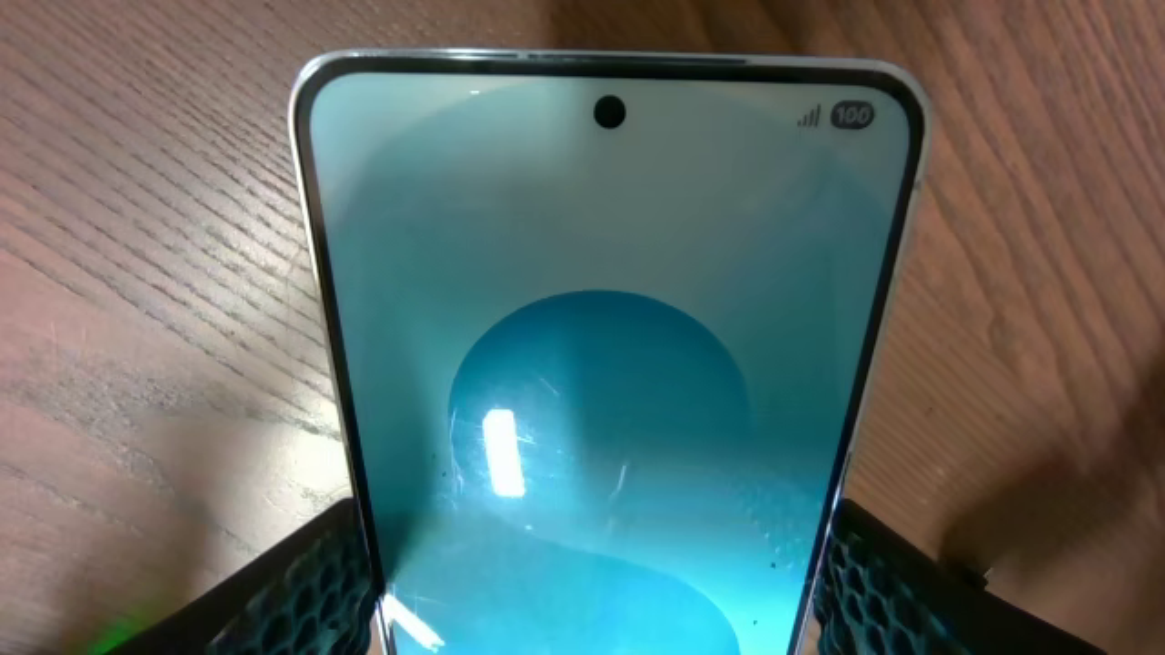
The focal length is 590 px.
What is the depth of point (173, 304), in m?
0.188
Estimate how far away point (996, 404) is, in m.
0.264
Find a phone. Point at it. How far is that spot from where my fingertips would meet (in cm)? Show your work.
Where the fingertips would meet: at (581, 537), depth ≈ 9.5 cm
Phone: at (608, 221), depth ≈ 7.0 cm
Ahead = object depth − fingertip depth = 7.0 − 9.5 = -2.5 cm
Right of the fingertips ≈ 0.4 cm
Down from the fingertips ≈ -4.6 cm
Total distance = √(ahead² + right² + down²) = √((-2.5)² + 0.4² + (-4.6)²) = 5.3 cm
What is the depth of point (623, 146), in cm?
6.7
